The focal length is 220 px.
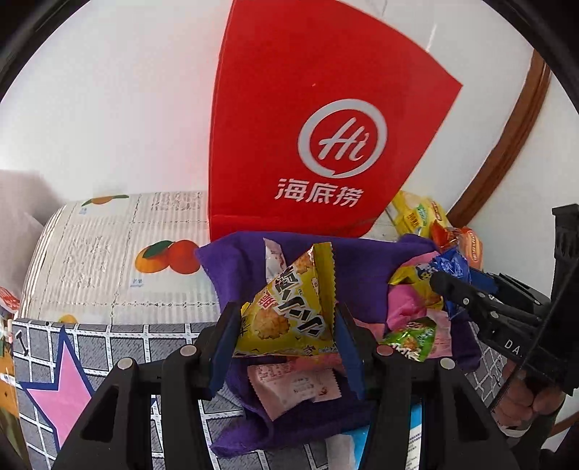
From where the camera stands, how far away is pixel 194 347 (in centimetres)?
7.2

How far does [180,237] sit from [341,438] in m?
0.275

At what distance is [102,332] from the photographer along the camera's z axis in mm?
153

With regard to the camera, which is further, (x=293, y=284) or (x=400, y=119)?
(x=400, y=119)

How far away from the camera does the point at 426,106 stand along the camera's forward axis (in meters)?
0.146

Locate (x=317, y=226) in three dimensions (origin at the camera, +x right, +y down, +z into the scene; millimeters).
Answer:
(40, -30, 269)

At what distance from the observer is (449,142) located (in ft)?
1.114

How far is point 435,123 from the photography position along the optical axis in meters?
0.163

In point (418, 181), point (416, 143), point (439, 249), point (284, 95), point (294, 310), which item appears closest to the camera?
point (294, 310)

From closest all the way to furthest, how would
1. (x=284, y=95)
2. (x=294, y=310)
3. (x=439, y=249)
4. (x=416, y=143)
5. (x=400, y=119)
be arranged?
1. (x=294, y=310)
2. (x=284, y=95)
3. (x=400, y=119)
4. (x=416, y=143)
5. (x=439, y=249)

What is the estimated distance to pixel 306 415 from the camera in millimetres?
154

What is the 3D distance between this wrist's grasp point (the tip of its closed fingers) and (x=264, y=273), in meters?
0.104

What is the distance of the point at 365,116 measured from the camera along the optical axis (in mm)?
153

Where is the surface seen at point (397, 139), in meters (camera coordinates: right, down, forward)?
(0.109, -0.110, 0.177)

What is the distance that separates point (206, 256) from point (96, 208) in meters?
0.215

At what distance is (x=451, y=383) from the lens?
4.8cm

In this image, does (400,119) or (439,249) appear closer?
(400,119)

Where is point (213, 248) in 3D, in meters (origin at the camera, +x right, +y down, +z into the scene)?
(-0.073, -0.003, 0.216)

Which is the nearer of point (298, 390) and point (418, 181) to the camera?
point (298, 390)

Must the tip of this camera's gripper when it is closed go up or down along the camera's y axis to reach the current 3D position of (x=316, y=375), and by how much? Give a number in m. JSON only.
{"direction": "down", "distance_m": 0.077}

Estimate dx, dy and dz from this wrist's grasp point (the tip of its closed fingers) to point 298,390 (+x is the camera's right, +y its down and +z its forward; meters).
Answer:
(0.011, 0.083, 0.032)

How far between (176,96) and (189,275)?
21.5cm

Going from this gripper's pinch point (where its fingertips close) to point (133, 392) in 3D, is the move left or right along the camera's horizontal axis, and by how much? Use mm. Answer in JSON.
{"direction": "left", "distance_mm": 49}

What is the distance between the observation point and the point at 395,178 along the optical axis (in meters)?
0.226

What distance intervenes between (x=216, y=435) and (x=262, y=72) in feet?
0.934

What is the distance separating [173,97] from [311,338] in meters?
0.284

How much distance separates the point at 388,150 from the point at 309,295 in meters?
0.173
